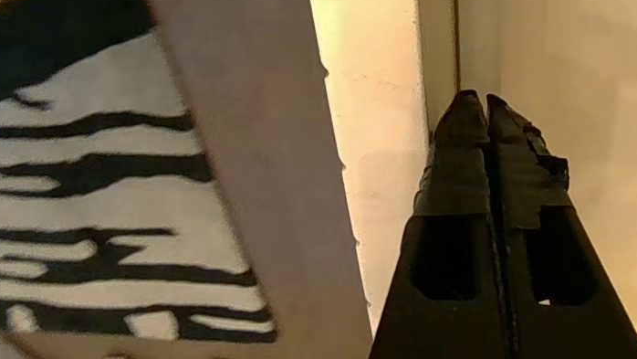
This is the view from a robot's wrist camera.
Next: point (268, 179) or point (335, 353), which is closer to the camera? point (268, 179)
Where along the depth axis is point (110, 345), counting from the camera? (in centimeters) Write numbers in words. one hundred centimetres
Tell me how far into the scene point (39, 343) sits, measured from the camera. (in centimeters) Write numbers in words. one hundred four centimetres
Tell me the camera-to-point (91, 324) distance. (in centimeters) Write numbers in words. ninety-seven centimetres
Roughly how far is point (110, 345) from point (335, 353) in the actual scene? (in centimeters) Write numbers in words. thirty-six centimetres
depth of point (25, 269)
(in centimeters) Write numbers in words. ninety-one centimetres
